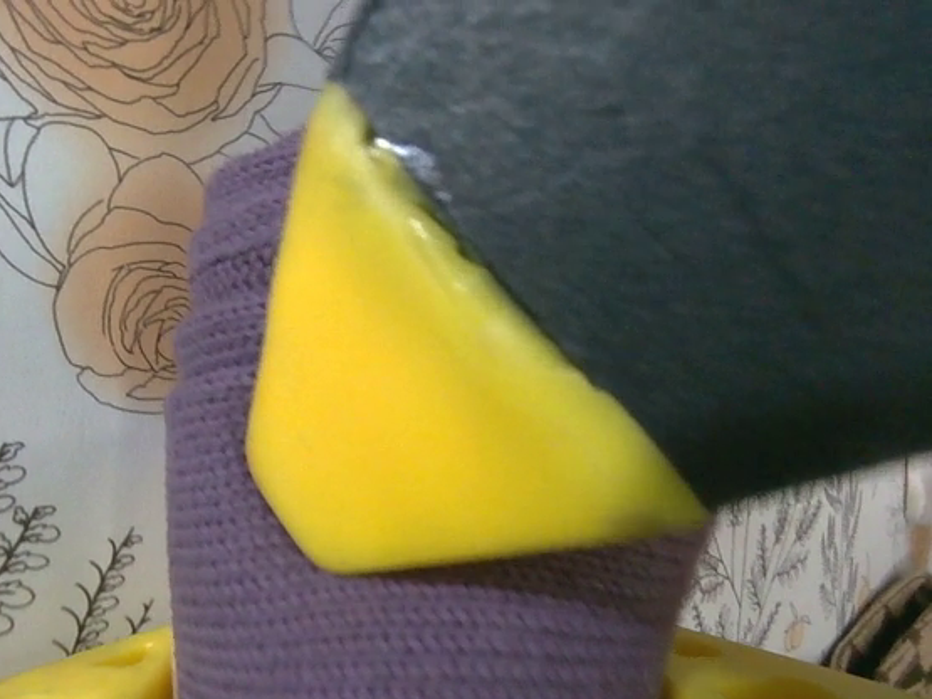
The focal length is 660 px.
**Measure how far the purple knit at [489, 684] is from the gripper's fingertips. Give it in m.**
0.042 m.

